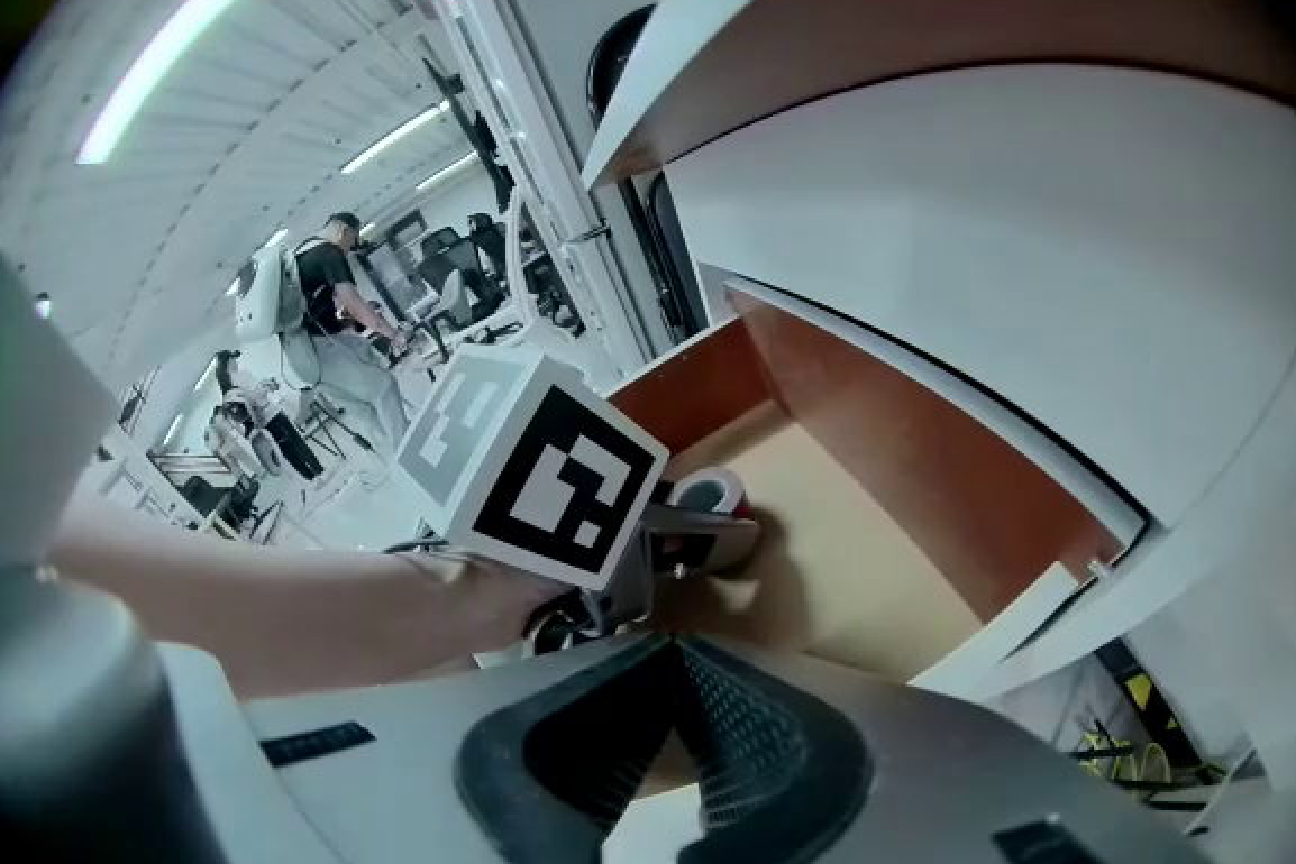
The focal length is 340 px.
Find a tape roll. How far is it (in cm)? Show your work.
Position in the image: (710, 490)
Opposite edges: (672, 490), (744, 490)
Size in pixels = 744 − 672 = 72 px
Real size ≈ 5.5 cm
Distance from the camera = focal length × real size / size in pixels = 340 × 5.5 / 72 = 26.0 cm
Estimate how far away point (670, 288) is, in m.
0.475
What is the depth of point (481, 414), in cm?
9.6
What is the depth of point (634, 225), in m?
0.419
